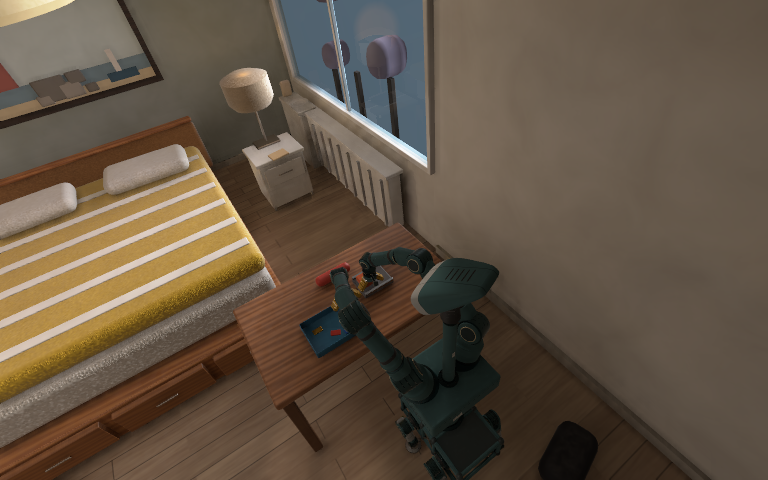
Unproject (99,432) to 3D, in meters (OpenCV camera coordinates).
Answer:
(-1.770, 1.197, 2.338)

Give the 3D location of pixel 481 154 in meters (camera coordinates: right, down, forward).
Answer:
(0.602, -0.528, 2.319)

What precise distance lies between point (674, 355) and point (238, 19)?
4.758 m

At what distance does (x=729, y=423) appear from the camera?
5.659 ft

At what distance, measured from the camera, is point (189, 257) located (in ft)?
8.700

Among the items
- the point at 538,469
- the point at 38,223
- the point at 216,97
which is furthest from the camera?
the point at 216,97

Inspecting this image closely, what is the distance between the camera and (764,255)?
1308mm

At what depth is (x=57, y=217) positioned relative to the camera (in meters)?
3.157

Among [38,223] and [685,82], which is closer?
[685,82]

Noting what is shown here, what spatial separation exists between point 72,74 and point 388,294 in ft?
12.239

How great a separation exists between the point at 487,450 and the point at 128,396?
87.15 inches

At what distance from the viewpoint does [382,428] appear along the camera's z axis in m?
2.391

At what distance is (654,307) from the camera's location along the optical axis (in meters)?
1.778

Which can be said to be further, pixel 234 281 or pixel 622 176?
pixel 234 281

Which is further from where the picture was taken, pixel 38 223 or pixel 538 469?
pixel 38 223

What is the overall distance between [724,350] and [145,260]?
10.906ft

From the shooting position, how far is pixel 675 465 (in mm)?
2091

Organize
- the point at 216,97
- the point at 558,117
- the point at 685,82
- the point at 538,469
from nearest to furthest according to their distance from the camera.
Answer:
the point at 685,82, the point at 558,117, the point at 538,469, the point at 216,97

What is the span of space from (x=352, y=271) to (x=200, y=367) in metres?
1.253

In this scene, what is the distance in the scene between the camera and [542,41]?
1.639 m

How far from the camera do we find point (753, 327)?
144.7 centimetres

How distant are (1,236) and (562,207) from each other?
4110 mm

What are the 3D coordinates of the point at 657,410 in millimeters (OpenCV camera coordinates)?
(1501, 935, 2063)
